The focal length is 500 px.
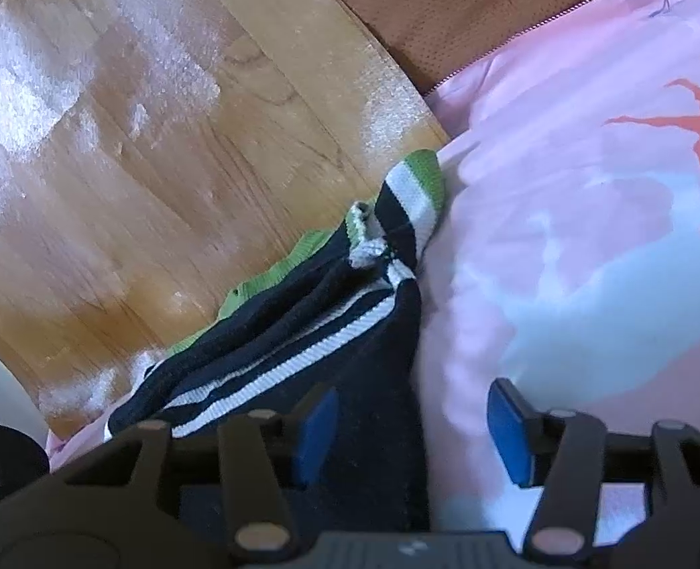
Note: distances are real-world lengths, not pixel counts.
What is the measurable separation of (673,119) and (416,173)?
0.166m

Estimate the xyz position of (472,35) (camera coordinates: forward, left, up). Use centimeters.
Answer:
(41.3, -10.6, 23.2)

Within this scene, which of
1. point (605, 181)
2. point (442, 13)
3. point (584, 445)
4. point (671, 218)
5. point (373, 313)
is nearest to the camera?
point (584, 445)

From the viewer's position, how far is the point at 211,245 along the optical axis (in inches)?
22.15

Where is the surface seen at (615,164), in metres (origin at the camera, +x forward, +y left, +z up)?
(0.194, -0.116, 0.054)

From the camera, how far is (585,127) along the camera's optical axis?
0.240 meters

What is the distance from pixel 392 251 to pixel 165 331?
0.465 meters

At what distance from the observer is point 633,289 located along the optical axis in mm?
141

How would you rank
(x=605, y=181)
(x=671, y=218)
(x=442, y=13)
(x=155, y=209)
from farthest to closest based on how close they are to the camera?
(x=155, y=209) → (x=442, y=13) → (x=605, y=181) → (x=671, y=218)

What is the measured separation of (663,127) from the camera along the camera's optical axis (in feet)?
0.608

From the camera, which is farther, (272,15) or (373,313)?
(272,15)

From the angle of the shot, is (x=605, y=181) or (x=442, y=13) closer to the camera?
(x=605, y=181)

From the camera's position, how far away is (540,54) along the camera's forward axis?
1.243ft

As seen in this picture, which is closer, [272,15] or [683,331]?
[683,331]

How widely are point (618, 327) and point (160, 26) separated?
1.666ft

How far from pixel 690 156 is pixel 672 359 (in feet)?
0.319

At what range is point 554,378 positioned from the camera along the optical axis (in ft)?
0.471

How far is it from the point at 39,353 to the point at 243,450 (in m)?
0.790

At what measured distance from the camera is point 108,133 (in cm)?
51.0

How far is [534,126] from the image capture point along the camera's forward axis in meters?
0.291

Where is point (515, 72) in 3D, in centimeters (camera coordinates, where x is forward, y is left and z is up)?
(40.1, -14.3, 19.0)

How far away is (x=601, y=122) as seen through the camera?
23.2 centimetres

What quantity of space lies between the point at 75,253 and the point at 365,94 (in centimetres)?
42.8
